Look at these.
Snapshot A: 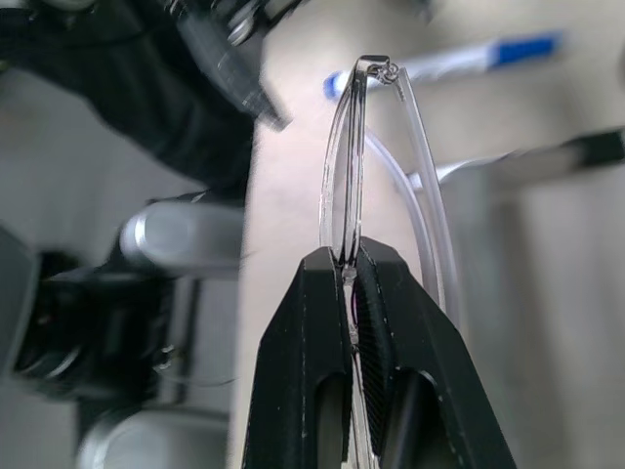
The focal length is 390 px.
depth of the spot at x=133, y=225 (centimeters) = 40
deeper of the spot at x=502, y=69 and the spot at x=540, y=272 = spot at x=502, y=69
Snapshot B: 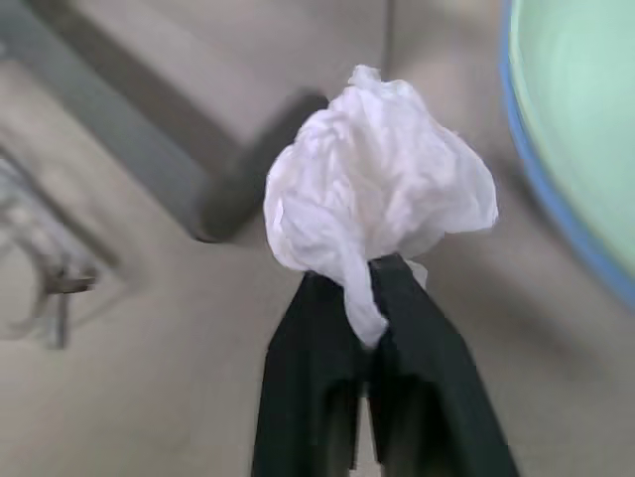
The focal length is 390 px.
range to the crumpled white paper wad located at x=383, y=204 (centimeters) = 8
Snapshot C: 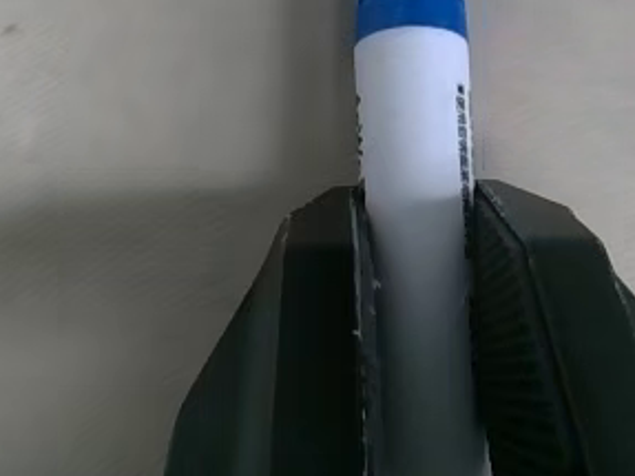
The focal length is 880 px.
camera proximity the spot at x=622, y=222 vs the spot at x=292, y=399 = spot at x=292, y=399
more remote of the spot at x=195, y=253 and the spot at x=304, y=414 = spot at x=195, y=253
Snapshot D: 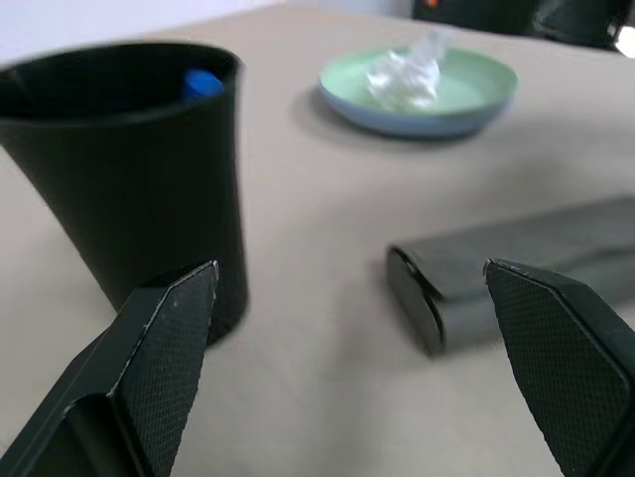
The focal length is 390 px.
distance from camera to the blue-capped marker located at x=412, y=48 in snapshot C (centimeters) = 9
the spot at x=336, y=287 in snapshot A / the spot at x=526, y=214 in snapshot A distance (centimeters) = 15
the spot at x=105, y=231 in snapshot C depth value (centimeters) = 10
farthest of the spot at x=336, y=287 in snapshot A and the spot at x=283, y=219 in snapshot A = spot at x=283, y=219 in snapshot A
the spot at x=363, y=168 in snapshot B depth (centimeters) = 8
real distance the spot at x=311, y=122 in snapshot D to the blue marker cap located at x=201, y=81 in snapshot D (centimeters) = 22
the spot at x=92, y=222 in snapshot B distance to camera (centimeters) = 14
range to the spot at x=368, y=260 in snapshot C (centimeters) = 8
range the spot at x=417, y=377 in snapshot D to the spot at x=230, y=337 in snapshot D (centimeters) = 8
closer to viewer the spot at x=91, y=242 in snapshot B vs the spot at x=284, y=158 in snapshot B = spot at x=284, y=158 in snapshot B
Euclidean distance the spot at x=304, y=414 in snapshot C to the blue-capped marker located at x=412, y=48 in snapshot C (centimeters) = 4
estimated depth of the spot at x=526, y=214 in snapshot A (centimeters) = 18
